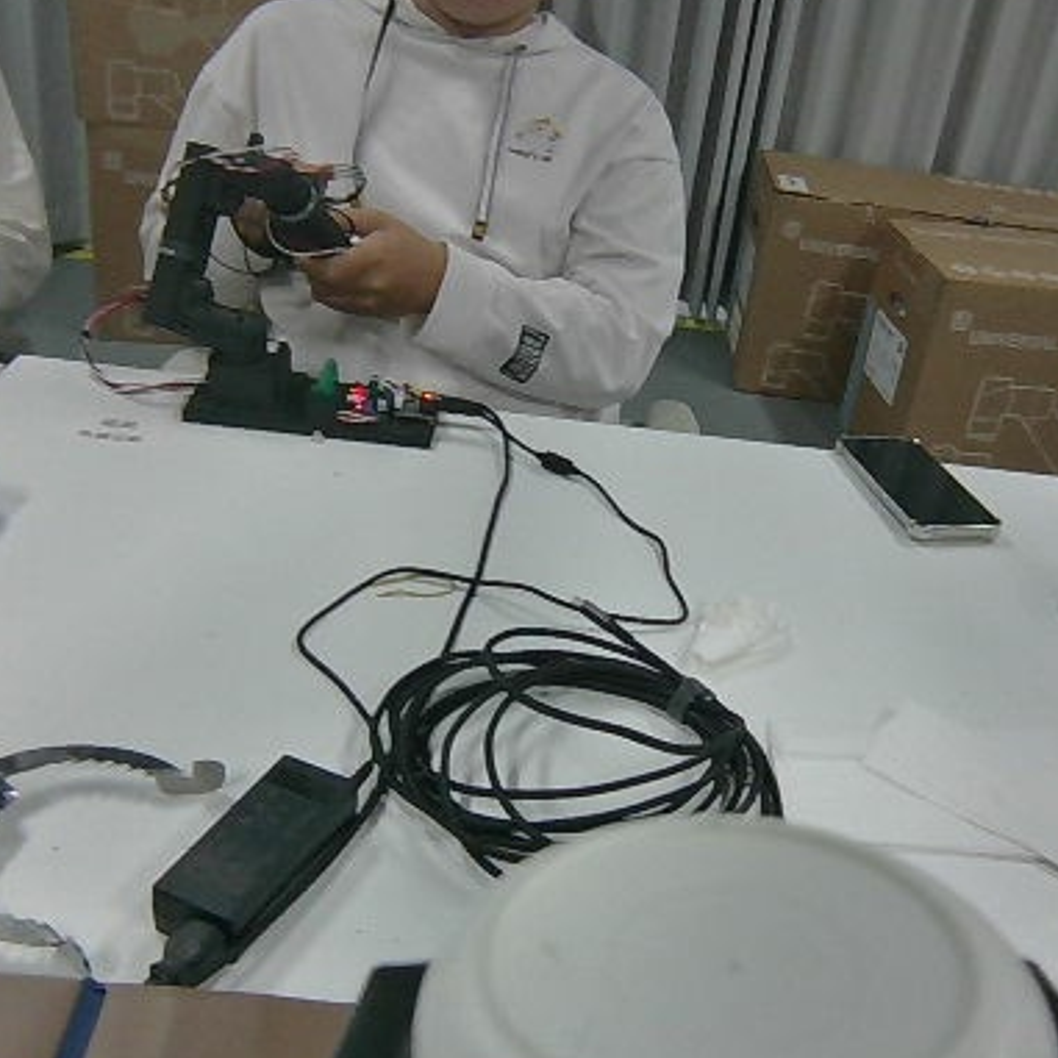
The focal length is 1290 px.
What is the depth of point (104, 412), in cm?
101.9
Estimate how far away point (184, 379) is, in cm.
107.7
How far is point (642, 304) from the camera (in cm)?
139.2
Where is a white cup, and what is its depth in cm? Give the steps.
Location: (695, 1017)
Opposite edges: (415, 1021), (1051, 1021)
Size in pixels = 1051 - 415 = 636 px
Actual size ≈ 6.0 cm
Distance from the camera = focal length · actual size / size in pixels = 1290 · 6.0 / 636 = 12.2 cm
